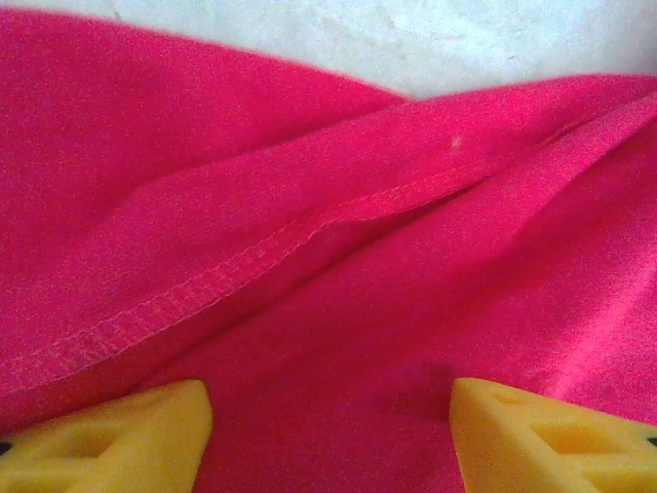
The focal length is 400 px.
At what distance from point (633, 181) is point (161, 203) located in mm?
123

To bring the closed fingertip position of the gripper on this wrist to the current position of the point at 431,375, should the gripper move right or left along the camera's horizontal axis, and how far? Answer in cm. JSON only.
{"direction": "right", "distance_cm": 2.6}

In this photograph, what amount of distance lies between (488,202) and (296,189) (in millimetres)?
49

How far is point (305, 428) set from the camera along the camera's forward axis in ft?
0.31

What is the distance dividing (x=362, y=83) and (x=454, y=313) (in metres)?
0.06

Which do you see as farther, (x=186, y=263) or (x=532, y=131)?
(x=532, y=131)

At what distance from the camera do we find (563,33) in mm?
120

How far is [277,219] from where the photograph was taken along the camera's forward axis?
3.42 inches

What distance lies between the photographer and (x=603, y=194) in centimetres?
11.1

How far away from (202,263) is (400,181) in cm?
4.9

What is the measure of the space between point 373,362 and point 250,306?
32 millimetres

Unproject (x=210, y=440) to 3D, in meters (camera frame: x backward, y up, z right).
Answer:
(-0.091, -0.043, -0.025)

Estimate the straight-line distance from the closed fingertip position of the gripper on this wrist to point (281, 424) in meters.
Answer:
0.01

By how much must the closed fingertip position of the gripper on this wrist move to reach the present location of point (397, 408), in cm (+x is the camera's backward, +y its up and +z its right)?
(-0.5, -0.4, 1.8)

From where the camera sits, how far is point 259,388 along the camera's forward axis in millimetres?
93

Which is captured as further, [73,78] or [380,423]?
[380,423]

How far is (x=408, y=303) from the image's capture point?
99 mm

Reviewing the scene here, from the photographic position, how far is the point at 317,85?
8.9 cm

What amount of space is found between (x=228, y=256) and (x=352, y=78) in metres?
0.05

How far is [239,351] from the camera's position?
9.0 cm

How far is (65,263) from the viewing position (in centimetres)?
7.5

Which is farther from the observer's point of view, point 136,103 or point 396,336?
point 396,336

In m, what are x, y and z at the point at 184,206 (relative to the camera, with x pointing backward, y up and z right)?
(-0.080, 0.008, -0.027)

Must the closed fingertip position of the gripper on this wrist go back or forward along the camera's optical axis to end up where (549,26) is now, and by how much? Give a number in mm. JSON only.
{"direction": "forward", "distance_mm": 24}

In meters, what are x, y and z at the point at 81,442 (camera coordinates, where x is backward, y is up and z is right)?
(-0.071, -0.034, -0.043)
